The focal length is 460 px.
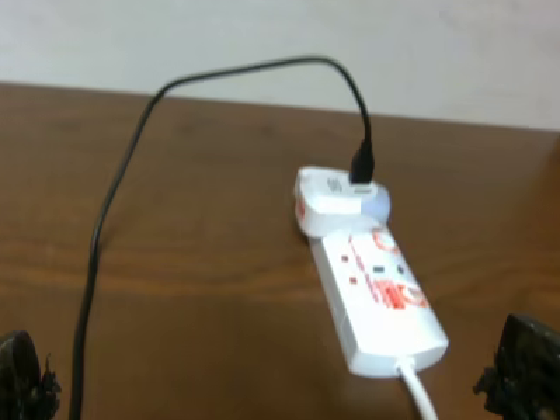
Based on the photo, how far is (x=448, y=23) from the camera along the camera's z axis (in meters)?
0.58

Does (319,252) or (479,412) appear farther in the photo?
(319,252)

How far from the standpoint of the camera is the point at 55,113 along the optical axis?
1.630 feet

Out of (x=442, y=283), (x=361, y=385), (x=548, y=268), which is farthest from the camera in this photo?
(x=548, y=268)

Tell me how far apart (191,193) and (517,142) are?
46.4 centimetres

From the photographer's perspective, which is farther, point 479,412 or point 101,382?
point 479,412

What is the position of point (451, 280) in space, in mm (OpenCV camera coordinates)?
(136, 56, 373)

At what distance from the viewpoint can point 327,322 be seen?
1.033 ft

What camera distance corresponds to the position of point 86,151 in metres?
0.44

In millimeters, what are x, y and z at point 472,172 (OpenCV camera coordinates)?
(222, -44, 539)

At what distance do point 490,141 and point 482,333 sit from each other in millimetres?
369

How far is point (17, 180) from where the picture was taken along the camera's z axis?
387 mm

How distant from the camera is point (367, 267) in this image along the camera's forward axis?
1.079 feet

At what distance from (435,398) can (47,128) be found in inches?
17.20

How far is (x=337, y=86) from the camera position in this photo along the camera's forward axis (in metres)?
0.61

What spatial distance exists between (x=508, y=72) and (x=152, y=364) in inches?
23.51

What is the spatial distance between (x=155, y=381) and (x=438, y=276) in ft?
0.77

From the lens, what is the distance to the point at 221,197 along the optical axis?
414 mm

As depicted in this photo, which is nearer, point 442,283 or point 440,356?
point 440,356

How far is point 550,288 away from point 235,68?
419 mm

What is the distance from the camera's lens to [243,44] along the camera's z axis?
561 mm

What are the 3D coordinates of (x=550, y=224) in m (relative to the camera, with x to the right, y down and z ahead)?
(0.272, 0.014, 0.472)

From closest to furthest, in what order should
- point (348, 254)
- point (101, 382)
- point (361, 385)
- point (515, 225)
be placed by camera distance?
point (101, 382), point (361, 385), point (348, 254), point (515, 225)
